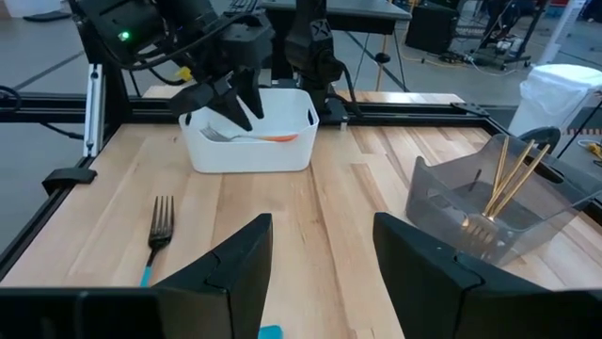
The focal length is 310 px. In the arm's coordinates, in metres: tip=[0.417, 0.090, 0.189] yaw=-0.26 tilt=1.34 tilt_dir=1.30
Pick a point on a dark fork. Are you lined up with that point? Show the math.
Dark fork: pixel (164, 219)
Where the gripper would land if it went straight down: below the picture
Gap right in the picture ≈ -0.163 m
Gap up in the picture ≈ 0.190 m
Picture right, in the arm's axes = (cos(yaw), sin(yaw)) = (cos(-0.26), sin(-0.26)) = (0.966, -0.257)
Picture up, in the arm's axes = (-sin(yaw), cos(yaw)) = (0.257, 0.966)
Move = gap right × picture right + gap up × picture up = -0.163 × (0.966, -0.257) + 0.190 × (0.257, 0.966) = (-0.109, 0.225) m
Target = tip + move = (0.417, 0.090) + (-0.109, 0.225) = (0.308, 0.315) m
Length of the move = √((-0.109)² + 0.225²) = 0.250 m
Lined up (within 0.02 m)? 0.250 ≥ 0.02, so no
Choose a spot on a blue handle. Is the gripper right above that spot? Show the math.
Blue handle: pixel (147, 273)
Where the gripper would land if it went straight down: below the picture
Gap right in the picture ≈ -0.155 m
Gap up in the picture ≈ 0.117 m
Picture right, in the arm's axes = (cos(yaw), sin(yaw)) = (cos(-0.26), sin(-0.26)) = (0.966, -0.257)
Picture up, in the arm's axes = (-sin(yaw), cos(yaw)) = (0.257, 0.966)
Move = gap right × picture right + gap up × picture up = -0.155 × (0.966, -0.257) + 0.117 × (0.257, 0.966) = (-0.120, 0.153) m
Target = tip + move = (0.417, 0.090) + (-0.120, 0.153) = (0.297, 0.243) m
Length of the move = √((-0.120)² + 0.153²) = 0.194 m
Lined up (within 0.02 m)? 0.194 ≥ 0.02, so no
